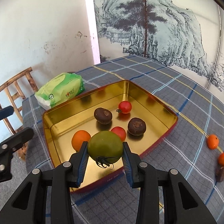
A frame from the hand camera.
camera depth of the gold-lined red tin at (138, 89)	256 millimeters
gripper opening for the green tomato at (105, 146)	36 millimeters
the green tomato at (105, 146) distance from lens	100 millimeters
estimated 3D distance, the gold-lined red tin at (138, 89) to the green tomato at (105, 146)	204 millimeters
